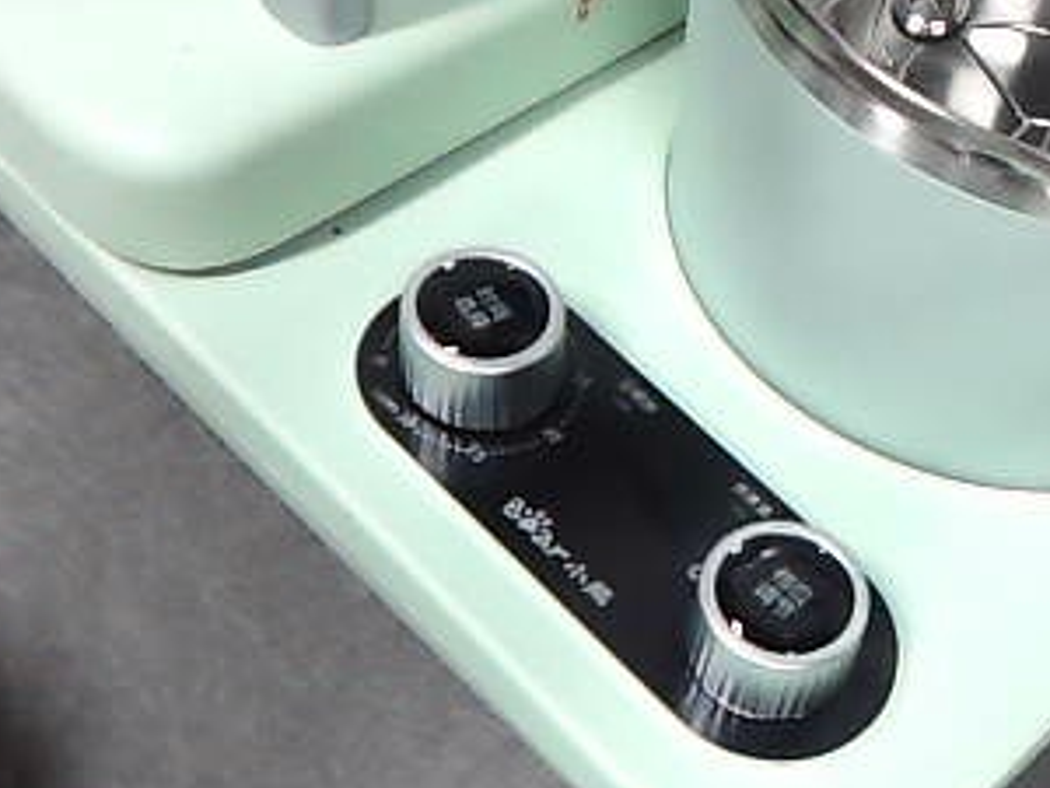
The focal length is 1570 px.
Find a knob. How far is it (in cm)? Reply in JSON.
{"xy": [484, 316], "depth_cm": 31.6}
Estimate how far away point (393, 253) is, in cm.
34.6
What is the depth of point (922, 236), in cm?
28.4
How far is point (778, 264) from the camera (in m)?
0.316
